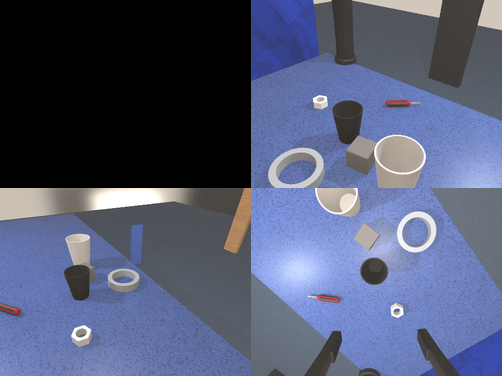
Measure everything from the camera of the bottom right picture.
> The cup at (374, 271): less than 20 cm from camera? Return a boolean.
false
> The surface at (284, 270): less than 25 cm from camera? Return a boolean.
false
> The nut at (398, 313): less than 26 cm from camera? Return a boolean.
false
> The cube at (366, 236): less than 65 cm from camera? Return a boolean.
true
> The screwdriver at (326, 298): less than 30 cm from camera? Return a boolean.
false
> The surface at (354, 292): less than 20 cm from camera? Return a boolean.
false
